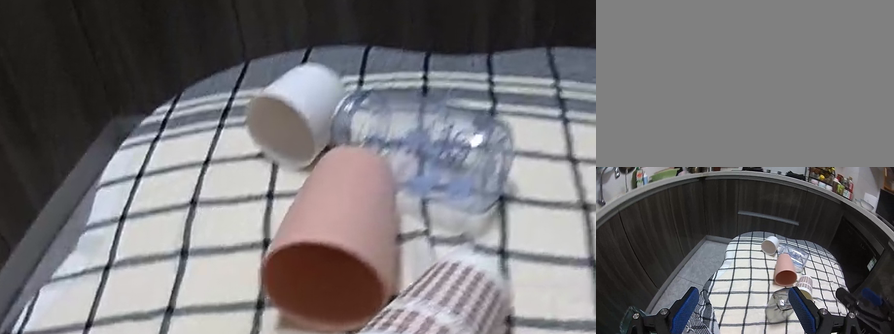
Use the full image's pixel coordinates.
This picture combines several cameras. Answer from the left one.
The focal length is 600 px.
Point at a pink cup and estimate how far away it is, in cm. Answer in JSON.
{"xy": [331, 242], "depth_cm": 31.6}
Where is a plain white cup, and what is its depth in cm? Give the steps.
Pixel: (290, 113)
Edge pixels: (261, 150), (337, 74)
Size in pixels = √((337 - 261)² + (150 - 74)²) = 107 px
Actual size ≈ 8.8 cm
Depth = focal length × actual size / size in pixels = 600 × 8.8 / 107 = 49.3 cm
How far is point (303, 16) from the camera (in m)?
1.096
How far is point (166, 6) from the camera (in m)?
1.122
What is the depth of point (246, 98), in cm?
57.6
